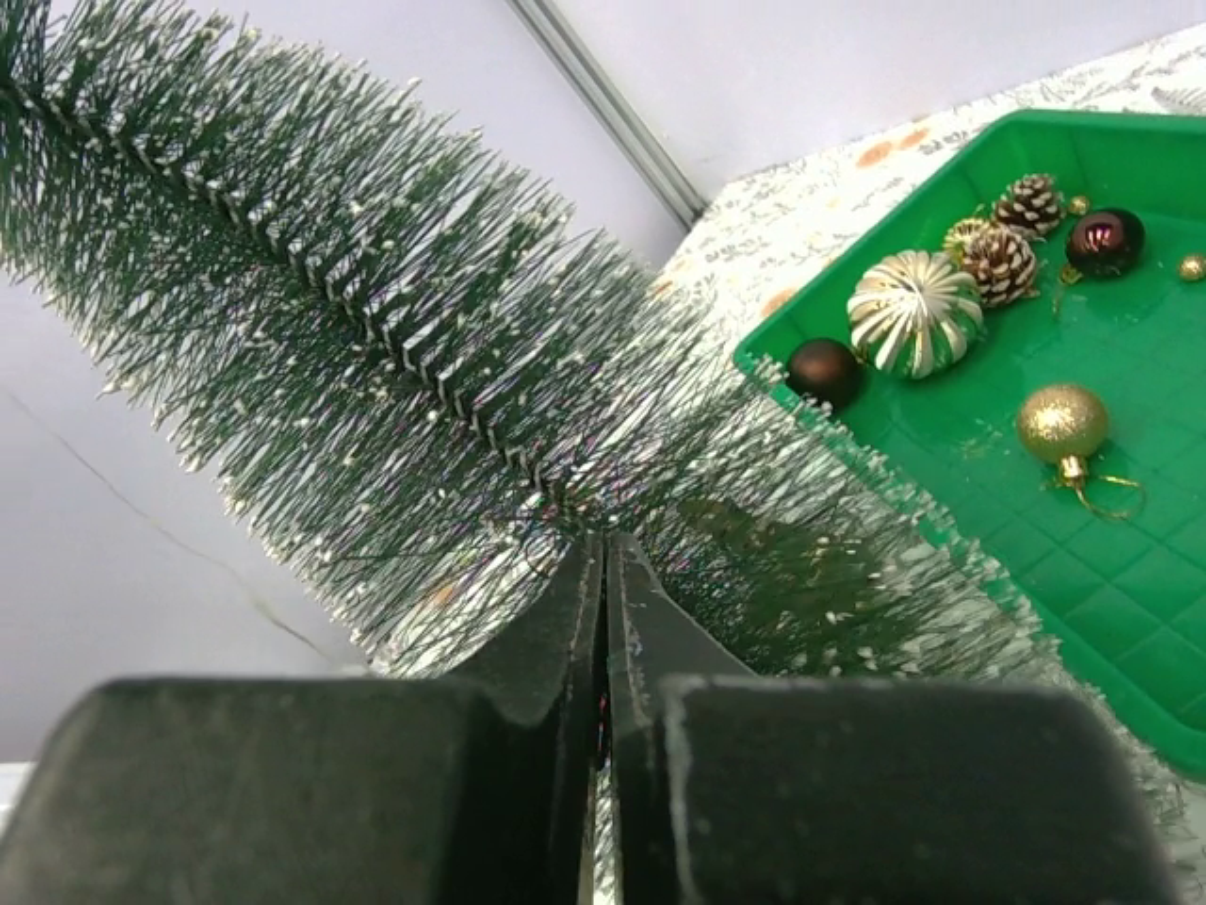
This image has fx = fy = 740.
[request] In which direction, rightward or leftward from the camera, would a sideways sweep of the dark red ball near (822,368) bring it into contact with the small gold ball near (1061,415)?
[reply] rightward
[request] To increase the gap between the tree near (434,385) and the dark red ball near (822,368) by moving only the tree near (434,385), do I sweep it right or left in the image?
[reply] left
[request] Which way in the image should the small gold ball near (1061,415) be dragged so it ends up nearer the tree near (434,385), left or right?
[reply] left
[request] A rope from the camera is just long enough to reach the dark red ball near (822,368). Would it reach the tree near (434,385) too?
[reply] yes
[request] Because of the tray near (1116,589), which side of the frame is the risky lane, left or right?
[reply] right
